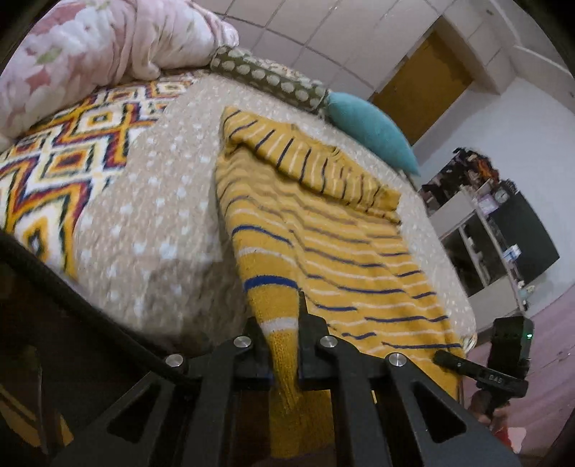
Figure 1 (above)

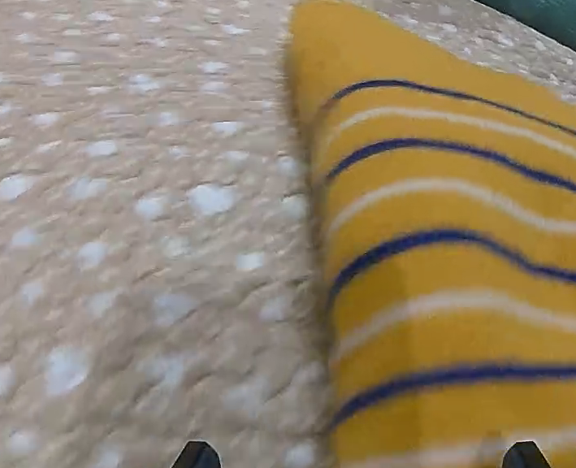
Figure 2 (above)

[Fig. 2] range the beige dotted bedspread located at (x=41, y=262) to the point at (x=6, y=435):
7.8 centimetres
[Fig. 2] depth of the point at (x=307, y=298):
21.8 centimetres
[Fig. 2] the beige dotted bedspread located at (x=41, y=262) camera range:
20.5 centimetres
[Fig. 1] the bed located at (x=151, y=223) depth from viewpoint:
18.5 centimetres
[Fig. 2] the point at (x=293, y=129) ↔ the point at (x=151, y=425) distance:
18.4 centimetres
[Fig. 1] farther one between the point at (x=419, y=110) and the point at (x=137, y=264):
the point at (x=419, y=110)
